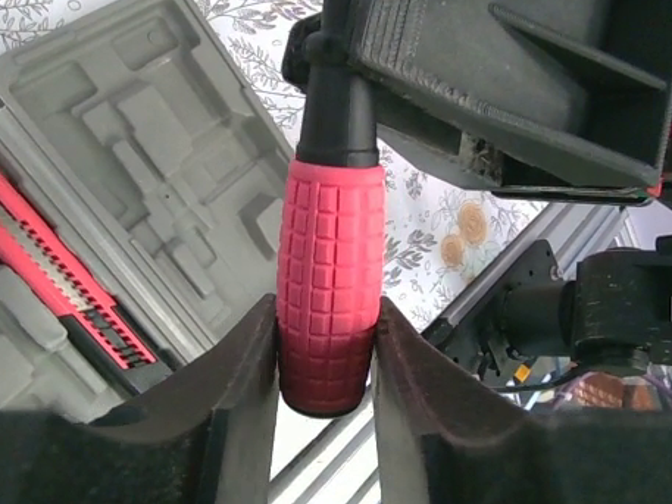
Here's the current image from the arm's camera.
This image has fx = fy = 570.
* **pixel column 305, row 263 camera depth (cm):** 11.4
* **pixel column 44, row 301 camera depth (cm):** 25.6
* **pixel column 127, row 428 camera depth (cm):** 6.8
* **pixel column 377, row 197 camera depth (cm):** 11.3
